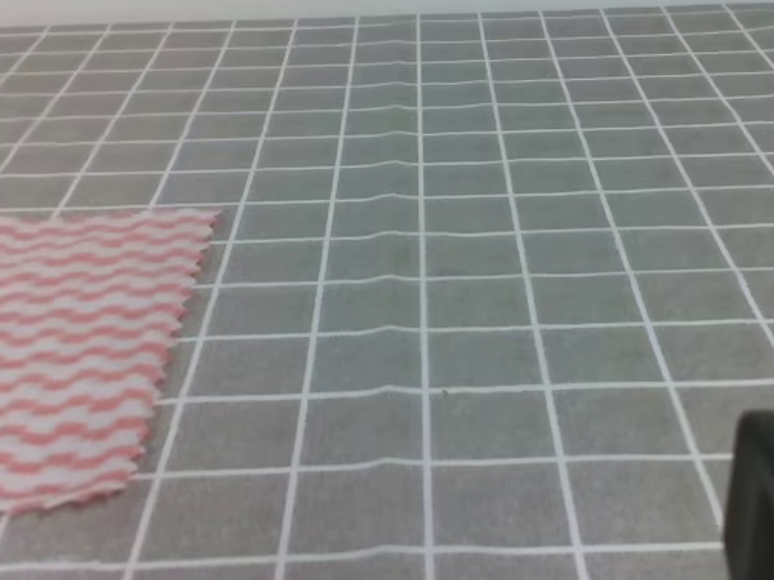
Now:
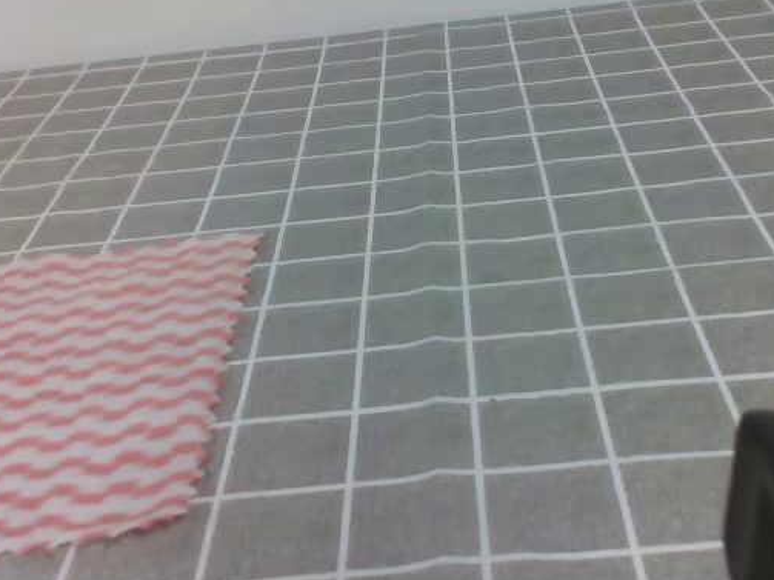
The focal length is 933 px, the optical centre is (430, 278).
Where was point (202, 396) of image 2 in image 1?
[148, 371]
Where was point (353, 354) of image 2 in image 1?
[306, 338]
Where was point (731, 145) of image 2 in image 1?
[693, 157]
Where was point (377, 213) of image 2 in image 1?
[338, 198]
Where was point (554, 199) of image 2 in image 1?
[517, 197]
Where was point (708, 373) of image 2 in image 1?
[659, 378]
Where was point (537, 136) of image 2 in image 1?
[503, 134]
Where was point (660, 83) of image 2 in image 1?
[627, 92]
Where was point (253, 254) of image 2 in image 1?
[209, 231]
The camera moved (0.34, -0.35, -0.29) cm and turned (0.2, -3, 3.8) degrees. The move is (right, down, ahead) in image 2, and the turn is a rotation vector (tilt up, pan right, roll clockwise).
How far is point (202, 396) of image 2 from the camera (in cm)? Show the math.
Same point in image 1: (148, 371)
Lens distortion: small
Without the rotation = (148, 371) rotated by (-0.2, 3, -3.8) degrees = (207, 390)
Disparity in y = 390 − 396 = -6 px, too small to triangulate
Depth ≈ 40.3 cm
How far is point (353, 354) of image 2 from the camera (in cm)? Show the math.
Same point in image 1: (306, 338)
Lens distortion: small
Without the rotation = (306, 338) rotated by (-0.2, 3, -3.8) degrees = (360, 347)
Disparity in x = 360 − 353 = 7 px, too small to triangulate
Depth ≈ 41.7 cm
